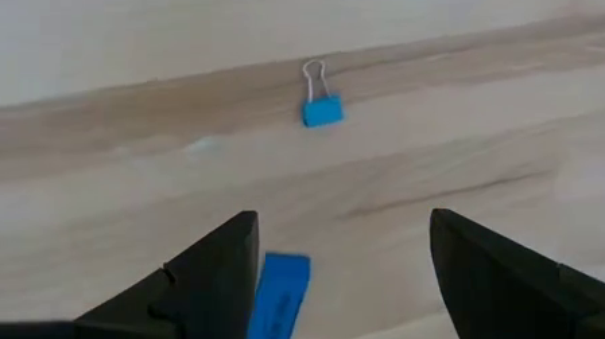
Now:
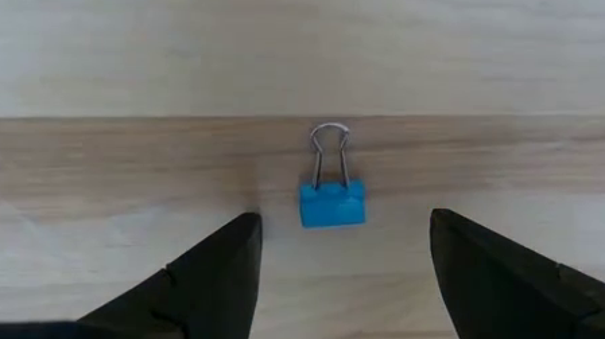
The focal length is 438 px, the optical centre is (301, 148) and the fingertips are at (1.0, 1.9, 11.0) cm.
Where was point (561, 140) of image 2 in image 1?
[445, 52]
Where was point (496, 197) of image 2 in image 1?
[419, 91]
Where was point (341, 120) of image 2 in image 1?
[320, 58]
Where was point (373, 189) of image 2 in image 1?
[347, 99]
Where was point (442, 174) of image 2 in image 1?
[385, 82]
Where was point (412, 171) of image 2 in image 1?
[367, 83]
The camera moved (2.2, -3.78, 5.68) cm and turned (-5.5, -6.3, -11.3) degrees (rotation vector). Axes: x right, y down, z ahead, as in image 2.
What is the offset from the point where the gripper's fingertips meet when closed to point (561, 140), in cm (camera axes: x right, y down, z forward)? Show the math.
In image 1: (445, 52)
Lens distortion: small
With the camera's turn undone = (445, 52) rotated by (5.5, 6.3, 11.3) degrees = (526, 39)
Parallax in y = 39 − 140 = -101 px
Pixels from centre = 39 − 148 = -109 px
Depth = (focal length × move down − pixels from centre × move ahead) / parallax = (438 × (-3.78) − (-109) × 5.68) / (-101) = (-1655.64 − (-619.12)) / (-101) = -1036.52 / (-101) = 10.3 cm
Right of the camera = (x − centre x) × depth / focal length = (561 − 301) × 10.3 / 438 = 6.1 cm
Down from the camera = (y − centre y) × depth / focal length = (140 − 148) × 10.3 / 438 = -0.2 cm
From the fingertips = (right, down, depth) − fingertips = (6.1, -0.2, 10.3) − (1.0, 1.9, 11.0) = (5.1, -2.1, -0.7) cm
Is that point where the fingertips would close? no
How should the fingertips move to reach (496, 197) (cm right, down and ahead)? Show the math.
In image 1: (419, 91)
Lens distortion: small
With the camera's turn undone = (419, 91) rotated by (5.5, 6.3, 11.3) degrees = (488, 75)
Parallax in y = 75 − 197 = -122 px
Pixels from centre = 75 − 148 = -73 px
Depth = (focal length × move down − pixels from centre × move ahead) / parallax = (438 × (-3.78) − (-73) × 5.68) / (-122) = (-1655.64 − (-414.64)) / (-122) = -1241 / (-122) = 10.2 cm
Right of the camera = (x − centre x) × depth / focal length = (496 − 301) × 10.2 / 438 = 4.5 cm
Down from the camera = (y − centre y) × depth / focal length = (197 − 148) × 10.2 / 438 = 1.1 cm
From the fingertips = (right, down, depth) − fingertips = (4.5, 1.1, 10.2) − (1.0, 1.9, 11.0) = (3.5, -0.8, -0.8) cm
Is that point where the fingertips would close? maybe
